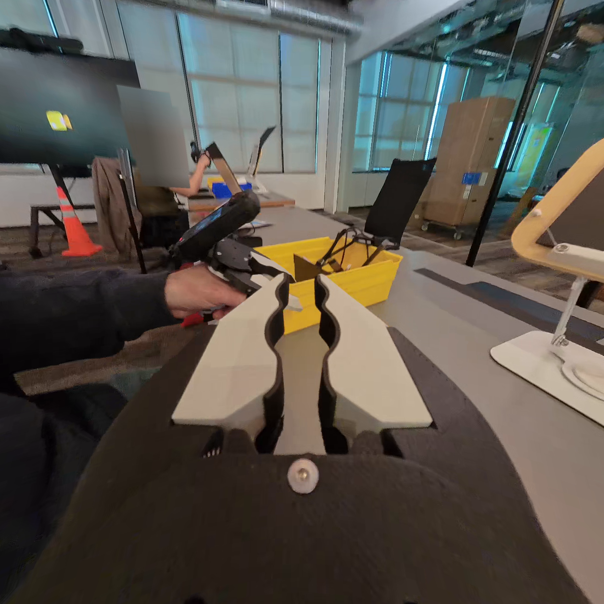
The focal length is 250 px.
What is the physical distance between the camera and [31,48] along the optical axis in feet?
7.640

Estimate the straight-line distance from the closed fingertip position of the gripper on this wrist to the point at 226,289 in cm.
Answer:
20.3

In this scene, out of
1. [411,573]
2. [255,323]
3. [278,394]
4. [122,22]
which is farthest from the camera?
[122,22]

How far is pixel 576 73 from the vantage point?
3.704 meters

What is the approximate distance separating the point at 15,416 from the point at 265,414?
23.6 cm

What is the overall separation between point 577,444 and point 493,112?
4.089 meters

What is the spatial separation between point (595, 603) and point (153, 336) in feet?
5.963

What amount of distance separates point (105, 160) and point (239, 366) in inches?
95.33

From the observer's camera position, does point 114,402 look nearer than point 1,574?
No

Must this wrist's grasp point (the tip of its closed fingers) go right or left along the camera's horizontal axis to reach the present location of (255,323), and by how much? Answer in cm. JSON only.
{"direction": "left", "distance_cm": 1.8}

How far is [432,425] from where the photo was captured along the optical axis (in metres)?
0.063

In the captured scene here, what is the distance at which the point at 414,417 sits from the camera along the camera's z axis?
0.065m

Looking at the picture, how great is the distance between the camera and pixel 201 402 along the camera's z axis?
0.221ft

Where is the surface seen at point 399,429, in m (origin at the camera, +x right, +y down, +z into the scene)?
(0.024, 0.031, 0.062)

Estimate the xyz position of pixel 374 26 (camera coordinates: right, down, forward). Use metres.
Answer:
(1.037, -3.961, 3.640)

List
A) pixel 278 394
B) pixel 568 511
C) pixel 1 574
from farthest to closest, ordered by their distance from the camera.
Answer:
pixel 568 511
pixel 1 574
pixel 278 394

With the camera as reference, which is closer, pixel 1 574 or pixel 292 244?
pixel 1 574

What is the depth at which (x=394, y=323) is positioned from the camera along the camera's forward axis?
489mm

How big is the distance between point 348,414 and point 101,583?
2.10 inches

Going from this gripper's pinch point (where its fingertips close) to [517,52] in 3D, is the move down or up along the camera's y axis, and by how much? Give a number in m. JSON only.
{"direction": "up", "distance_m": 3.463}

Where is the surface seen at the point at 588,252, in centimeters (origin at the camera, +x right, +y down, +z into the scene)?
(34.1, -5.9, 30.2)

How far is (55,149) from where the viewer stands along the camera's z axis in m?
2.670

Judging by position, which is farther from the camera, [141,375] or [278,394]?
[141,375]

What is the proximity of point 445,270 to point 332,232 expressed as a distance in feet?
1.837

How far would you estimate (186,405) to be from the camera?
67 millimetres

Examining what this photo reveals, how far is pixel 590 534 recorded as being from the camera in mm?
212

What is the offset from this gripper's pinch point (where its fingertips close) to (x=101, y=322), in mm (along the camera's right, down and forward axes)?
(-242, 40, 153)
